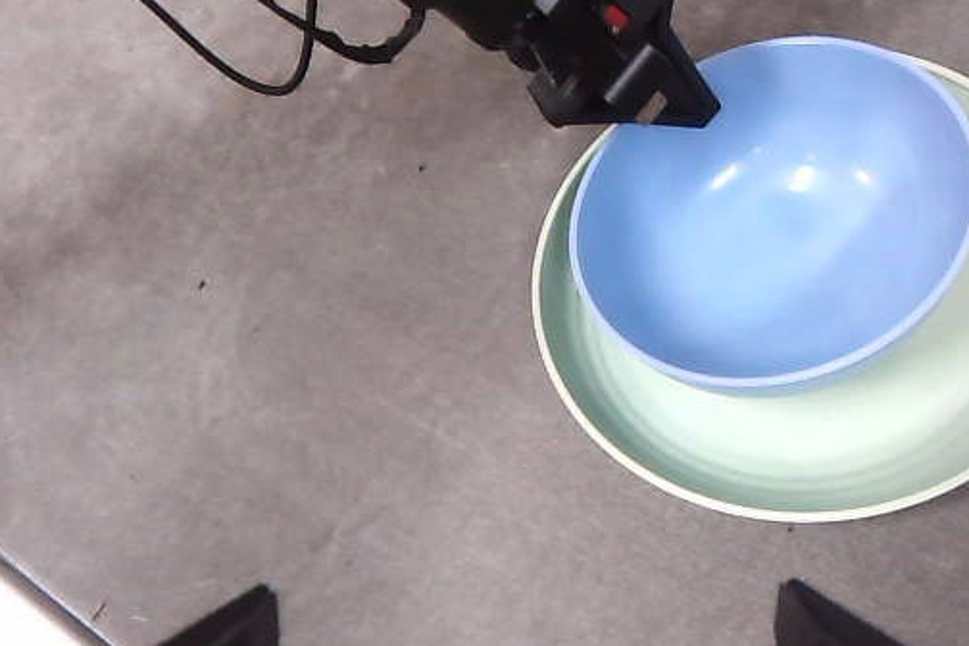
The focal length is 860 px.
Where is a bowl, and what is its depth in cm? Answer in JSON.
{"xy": [779, 206], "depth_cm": 35.2}
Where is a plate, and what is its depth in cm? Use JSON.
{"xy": [935, 427], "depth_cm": 31.1}
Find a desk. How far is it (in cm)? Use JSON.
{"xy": [187, 329], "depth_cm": 41.6}
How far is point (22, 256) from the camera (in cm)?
46.2
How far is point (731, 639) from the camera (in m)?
0.31
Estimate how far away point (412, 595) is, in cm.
34.1
